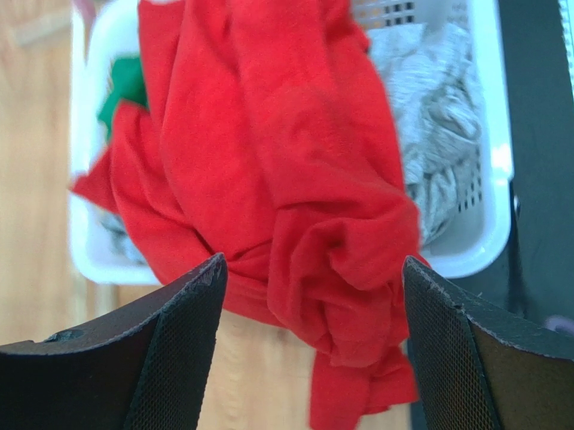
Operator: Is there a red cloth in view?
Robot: yes
